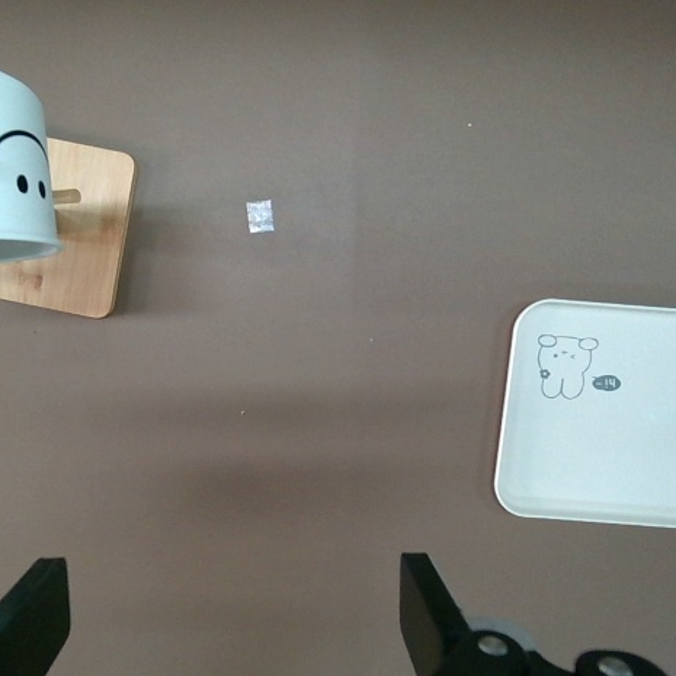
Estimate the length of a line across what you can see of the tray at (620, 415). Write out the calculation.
Physical size ≈ 22.2 cm
Edges: (612, 523), (629, 305)
Size in pixels = √((629 − 612)² + (523 − 305)²) = 219 px
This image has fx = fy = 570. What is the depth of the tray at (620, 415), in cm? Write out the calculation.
Distance = focal length × physical size ÷ size in pixels = 570 × 22.2 ÷ 219 = 57.8 cm
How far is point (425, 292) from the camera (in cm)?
55.4
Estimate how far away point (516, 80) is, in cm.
53.1
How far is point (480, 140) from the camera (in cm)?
53.7
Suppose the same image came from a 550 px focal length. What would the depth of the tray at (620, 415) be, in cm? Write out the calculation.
Distance = focal length × physical size ÷ size in pixels = 550 × 22.2 ÷ 219 = 55.8 cm
